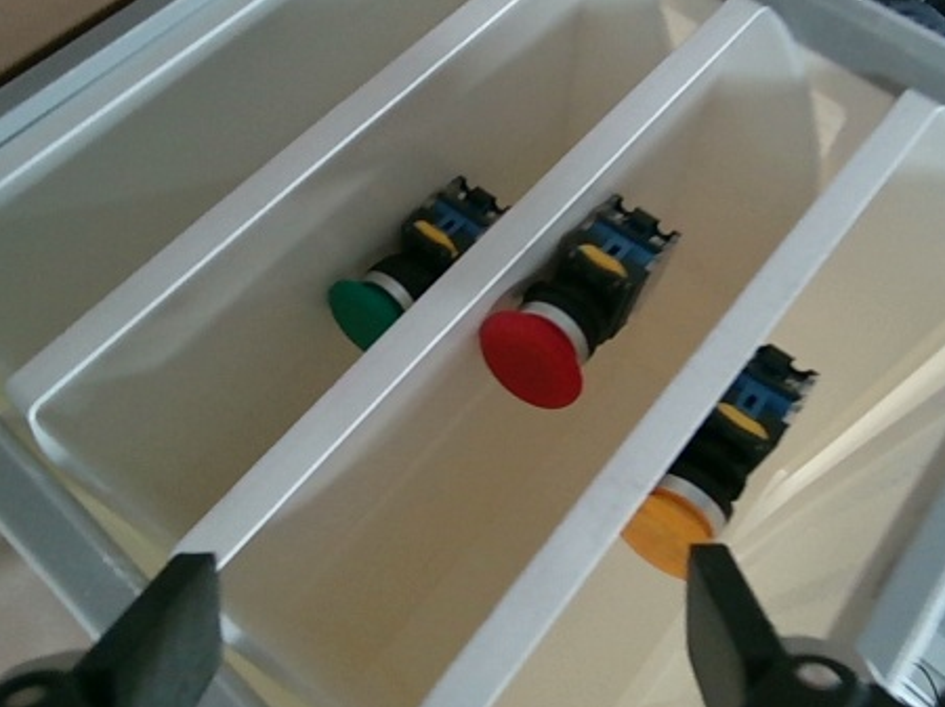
Operator: Sorting the orange-yellow button at (689, 521) and the red button at (532, 353) by pixel x in ascending order, which comes first, the orange-yellow button at (689, 521) or the red button at (532, 353)?
(a) the red button
(b) the orange-yellow button
Robot: a
Operator: With only rightward moves allowed in the camera's view, which of the orange-yellow button at (689, 521) or the red button at (532, 353) should be moved to close the gap between them?
(a) the orange-yellow button
(b) the red button
Robot: b
Operator: If you read the image row by row starting at the bottom edge, which of the green button at (383, 301) or the orange-yellow button at (689, 521) comes up first?
(a) the green button
(b) the orange-yellow button
Robot: b
